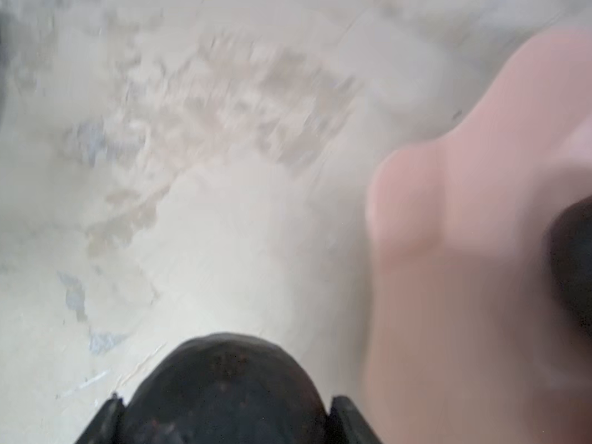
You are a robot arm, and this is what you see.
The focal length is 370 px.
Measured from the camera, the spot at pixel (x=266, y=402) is 0.08 m away.
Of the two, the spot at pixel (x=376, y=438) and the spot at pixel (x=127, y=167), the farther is the spot at pixel (x=127, y=167).
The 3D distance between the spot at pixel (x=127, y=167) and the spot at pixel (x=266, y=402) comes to 0.24 m.
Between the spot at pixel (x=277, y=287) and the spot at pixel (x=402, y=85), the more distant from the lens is the spot at pixel (x=402, y=85).
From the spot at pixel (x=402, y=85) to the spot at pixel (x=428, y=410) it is 0.19 m.
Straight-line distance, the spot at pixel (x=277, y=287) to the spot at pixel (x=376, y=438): 0.15 m.
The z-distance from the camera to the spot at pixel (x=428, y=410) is 0.17 m.
